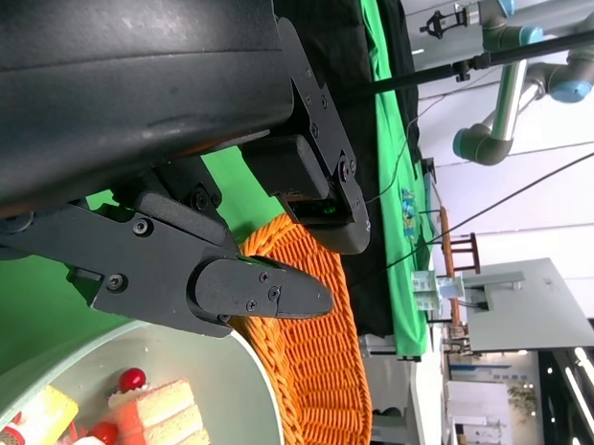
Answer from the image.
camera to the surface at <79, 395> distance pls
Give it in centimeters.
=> 18.9 cm.
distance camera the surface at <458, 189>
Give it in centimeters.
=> 197.1 cm.
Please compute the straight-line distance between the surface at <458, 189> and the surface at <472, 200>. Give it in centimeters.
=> 9.7 cm.
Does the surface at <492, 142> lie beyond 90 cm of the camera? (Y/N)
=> Y.
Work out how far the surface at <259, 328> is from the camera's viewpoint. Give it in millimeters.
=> 240 mm.
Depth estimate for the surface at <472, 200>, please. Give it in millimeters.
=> 1966 mm.
